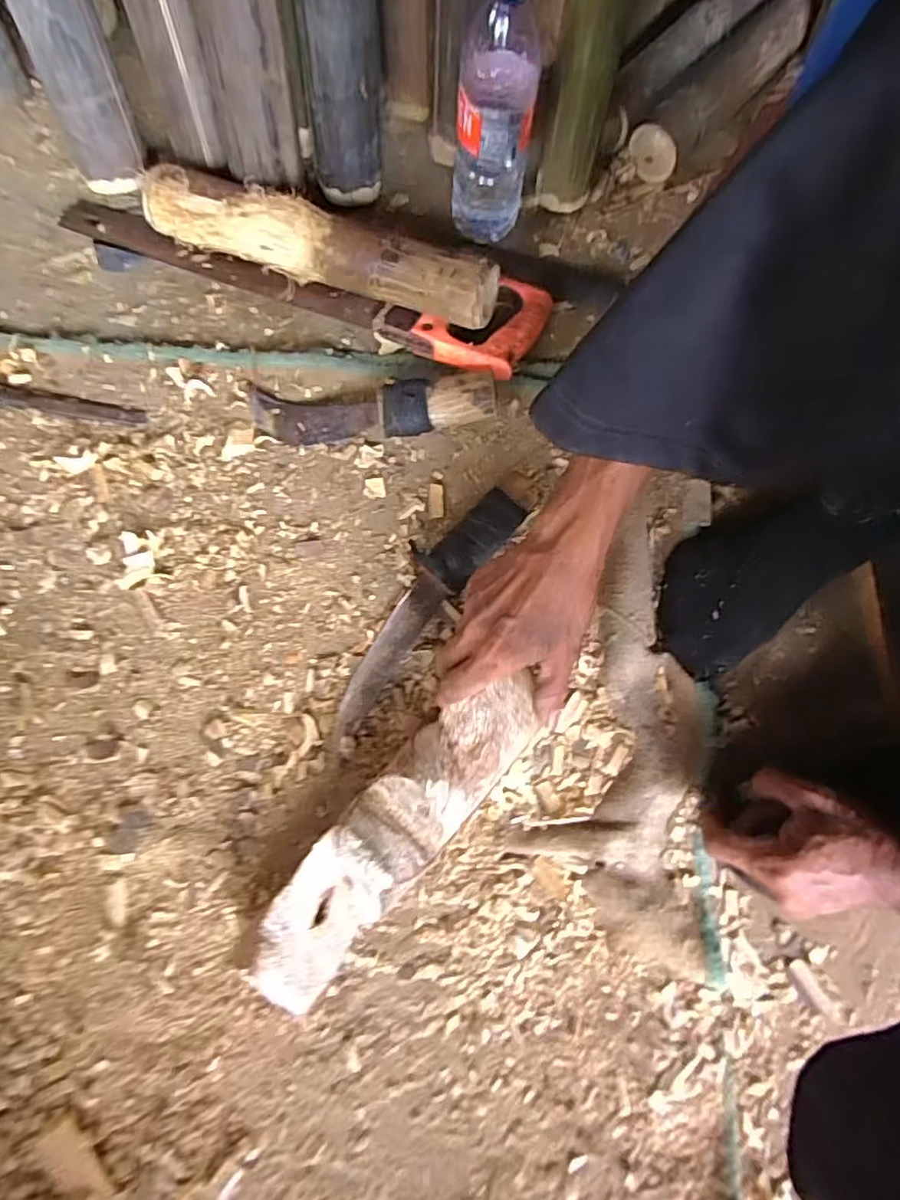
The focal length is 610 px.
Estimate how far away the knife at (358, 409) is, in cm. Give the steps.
Opposite edges: (251, 416), (497, 401)
Physical size parallel to the image plane ≈ 23.4 cm
Size in the image = √((497 - 251)² + (416 - 401)²) = 246 px
Depth = focal length · physical size / size in the image = 610 · 23.4 / 246 = 58.0 cm
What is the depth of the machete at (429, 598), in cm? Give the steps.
Opposite edges: (524, 493), (331, 735)
Physical size parallel to the image plane ≈ 27.5 cm
Size in the image = √((524 - 331)² + (735 - 493)²) = 310 px
Depth = focal length · physical size / size in the image = 610 · 27.5 / 310 = 54.1 cm
